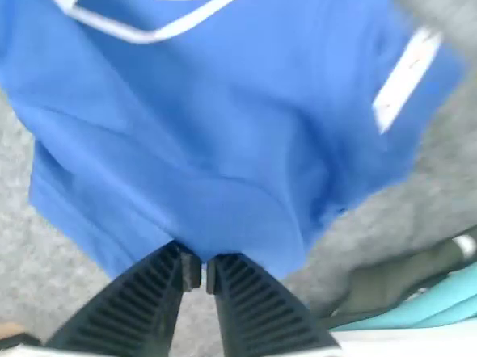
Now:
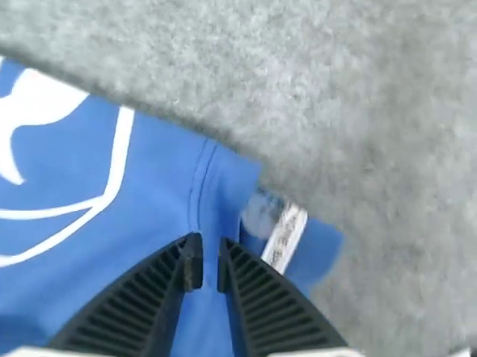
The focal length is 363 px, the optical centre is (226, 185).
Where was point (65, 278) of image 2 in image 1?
[206, 59]
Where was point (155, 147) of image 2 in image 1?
out of view
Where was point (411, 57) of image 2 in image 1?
out of view
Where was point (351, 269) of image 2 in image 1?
[465, 102]
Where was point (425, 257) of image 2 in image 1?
out of view
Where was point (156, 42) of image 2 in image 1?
out of view
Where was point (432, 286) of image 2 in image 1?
out of view
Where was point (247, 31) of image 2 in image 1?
out of view
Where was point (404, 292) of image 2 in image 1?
out of view
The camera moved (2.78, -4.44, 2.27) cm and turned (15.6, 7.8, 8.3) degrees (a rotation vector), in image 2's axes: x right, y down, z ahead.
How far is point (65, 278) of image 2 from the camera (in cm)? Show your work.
In image 1: (206, 59)
Lens distortion: small
Without the rotation = (206, 59) rotated by (-15.6, -7.8, -8.3) degrees = (148, 169)
Disparity in y = 169 - 278 = -109 px
Pixels from centre = 169 - 185 = -16 px
Depth = (focal length * move down - pixels from centre * move ahead) / disparity = (363 * (-4.44) - (-16) * 2.27) / (-109) = (-1611.72 - (-36.32)) / (-109) = -1575.4 / (-109) = 14.5 cm
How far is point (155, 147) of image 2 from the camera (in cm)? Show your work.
In image 1: out of view, so can't triangulate
Depth by eye: about 14.3 cm
